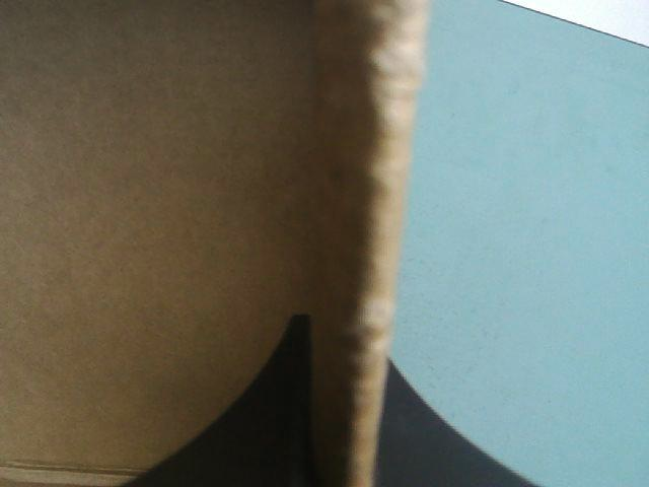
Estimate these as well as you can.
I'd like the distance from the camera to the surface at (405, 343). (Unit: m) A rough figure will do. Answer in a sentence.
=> Along the camera's viewing axis, the surface at (405, 343) is 0.40 meters out.
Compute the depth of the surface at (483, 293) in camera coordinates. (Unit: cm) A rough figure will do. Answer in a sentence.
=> The distance between the lens and the surface at (483, 293) is 41 centimeters.
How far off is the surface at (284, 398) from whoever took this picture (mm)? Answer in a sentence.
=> The depth of the surface at (284, 398) is 82 millimeters.
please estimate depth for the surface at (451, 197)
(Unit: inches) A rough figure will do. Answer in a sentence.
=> The surface at (451, 197) is at a depth of 17 inches.
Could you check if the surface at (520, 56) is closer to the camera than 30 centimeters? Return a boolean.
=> false
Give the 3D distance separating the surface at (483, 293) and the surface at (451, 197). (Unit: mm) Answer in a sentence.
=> The surface at (483, 293) and the surface at (451, 197) sit about 85 millimeters from each other.
